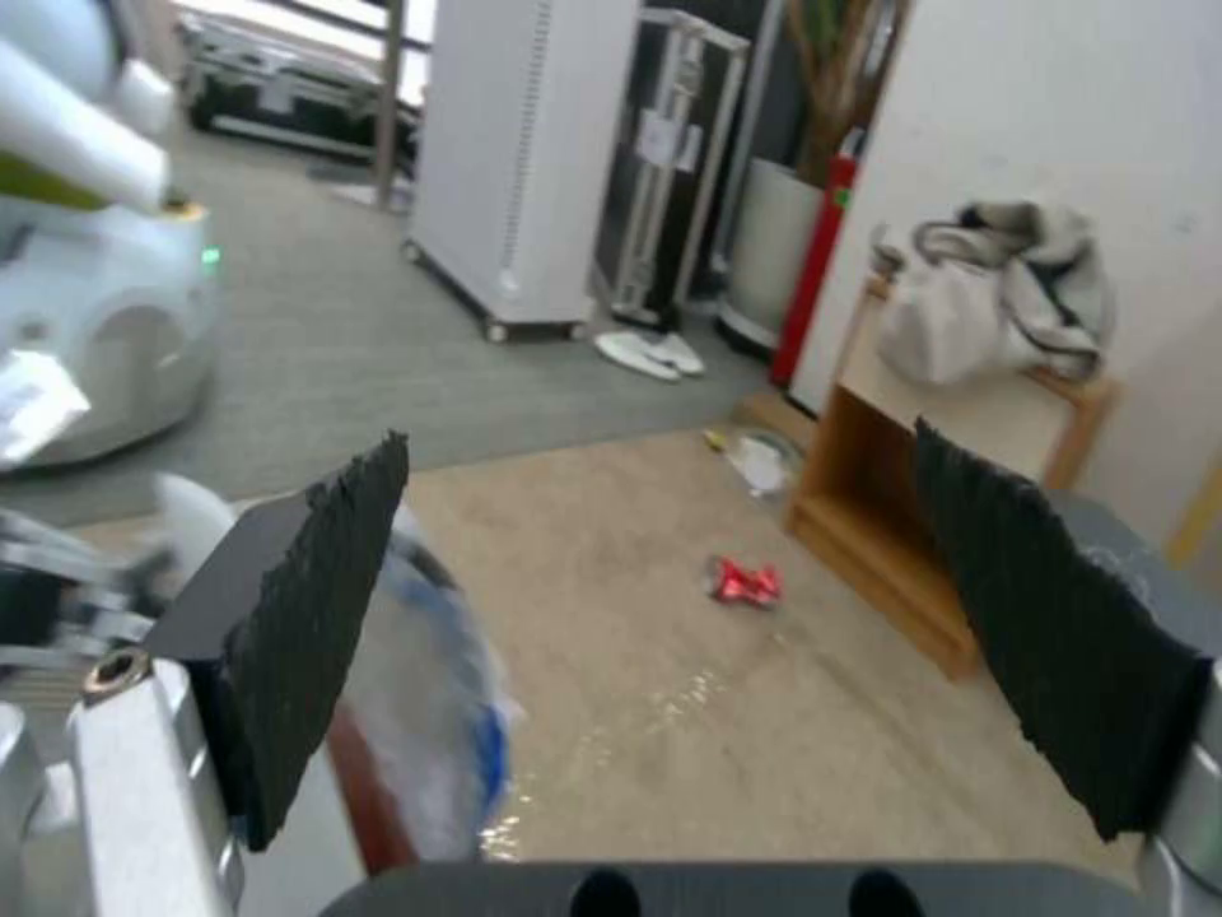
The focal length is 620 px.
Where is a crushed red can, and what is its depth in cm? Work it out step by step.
Pixel: (727, 581)
Opposite edges: (706, 576), (781, 590)
Span in pixels = √((781 - 706)² + (590 - 576)²) = 76 px
Actual span ≈ 13.7 cm
Distance from the camera = focal length · actual span / span in pixels = 620 · 13.7 / 76 = 111.8 cm
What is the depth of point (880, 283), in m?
1.188
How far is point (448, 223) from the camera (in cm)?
179.4
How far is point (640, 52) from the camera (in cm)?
204.7
